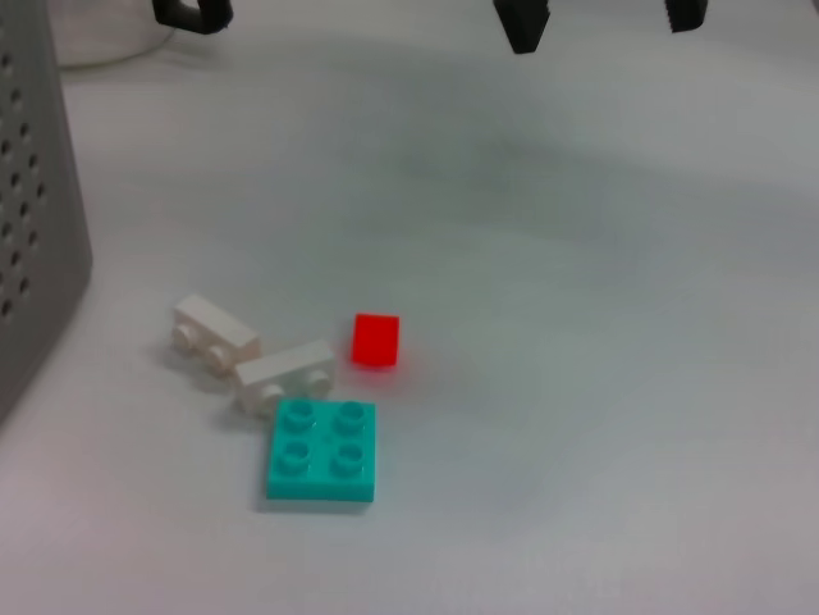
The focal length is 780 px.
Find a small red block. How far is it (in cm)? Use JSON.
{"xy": [376, 332], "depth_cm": 27.0}
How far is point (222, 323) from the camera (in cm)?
26.3
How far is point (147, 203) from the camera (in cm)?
33.3
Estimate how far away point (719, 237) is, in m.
0.347
